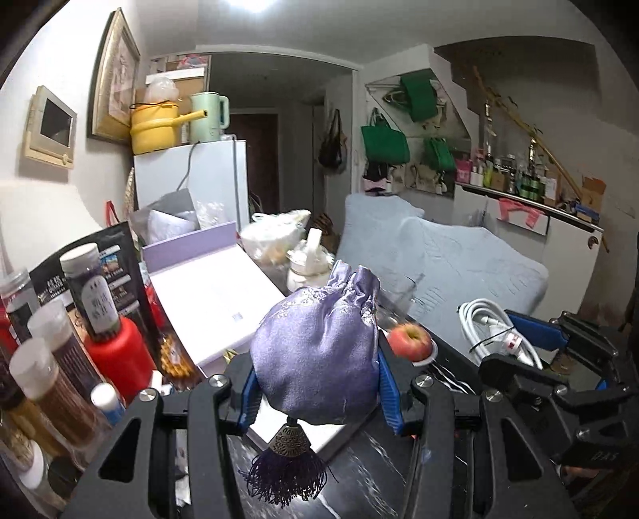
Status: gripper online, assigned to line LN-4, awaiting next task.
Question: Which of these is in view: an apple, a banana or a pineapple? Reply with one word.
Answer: Apple

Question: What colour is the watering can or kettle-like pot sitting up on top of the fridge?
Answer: It is yellow.

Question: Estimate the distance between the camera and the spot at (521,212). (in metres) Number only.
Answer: 1.054

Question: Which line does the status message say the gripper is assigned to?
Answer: Line LN-4

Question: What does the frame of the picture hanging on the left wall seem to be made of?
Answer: It seems to be made of wood with a golden finish.

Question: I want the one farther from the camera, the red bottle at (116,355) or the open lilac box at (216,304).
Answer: open lilac box

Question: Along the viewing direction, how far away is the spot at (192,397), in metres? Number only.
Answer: 0.068

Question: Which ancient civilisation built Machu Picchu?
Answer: The Inca

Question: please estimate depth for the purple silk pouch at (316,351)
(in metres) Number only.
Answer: 0.087

